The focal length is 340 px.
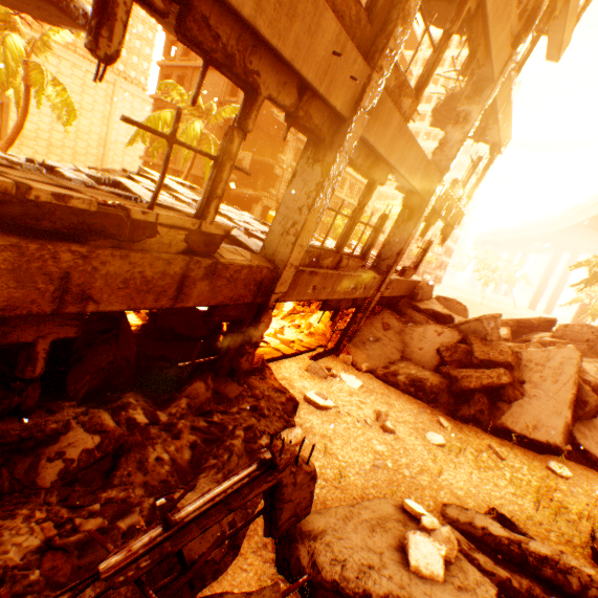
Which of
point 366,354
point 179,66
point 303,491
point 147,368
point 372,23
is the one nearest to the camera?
point 303,491

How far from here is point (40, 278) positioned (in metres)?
2.86

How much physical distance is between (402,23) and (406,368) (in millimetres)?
7944

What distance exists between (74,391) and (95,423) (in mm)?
458

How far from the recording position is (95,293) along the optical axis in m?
3.31

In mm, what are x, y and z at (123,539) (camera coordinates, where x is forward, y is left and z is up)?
(3123, 1636, -2249)

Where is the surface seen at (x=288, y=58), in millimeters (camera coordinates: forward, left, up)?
(3517, 103, 2486)

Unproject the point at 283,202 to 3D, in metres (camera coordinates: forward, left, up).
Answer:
(5.37, 0.24, 1.53)

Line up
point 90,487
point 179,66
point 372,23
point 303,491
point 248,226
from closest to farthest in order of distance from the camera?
point 303,491 → point 90,487 → point 372,23 → point 248,226 → point 179,66

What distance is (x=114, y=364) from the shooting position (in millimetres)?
4298

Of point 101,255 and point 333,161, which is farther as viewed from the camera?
point 333,161

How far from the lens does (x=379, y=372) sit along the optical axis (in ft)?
31.6

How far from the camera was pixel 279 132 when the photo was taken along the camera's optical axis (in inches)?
1463

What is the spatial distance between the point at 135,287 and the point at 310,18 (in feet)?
10.8

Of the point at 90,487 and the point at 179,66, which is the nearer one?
the point at 90,487

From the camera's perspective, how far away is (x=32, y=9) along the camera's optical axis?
6544 millimetres

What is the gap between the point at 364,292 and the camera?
9.13 meters

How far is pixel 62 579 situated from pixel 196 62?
126ft

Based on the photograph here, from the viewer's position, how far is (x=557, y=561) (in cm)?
392

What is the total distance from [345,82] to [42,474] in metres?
5.62

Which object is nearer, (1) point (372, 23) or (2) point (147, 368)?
(1) point (372, 23)

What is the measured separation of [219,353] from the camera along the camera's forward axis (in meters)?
6.25

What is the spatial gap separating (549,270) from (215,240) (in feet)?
258
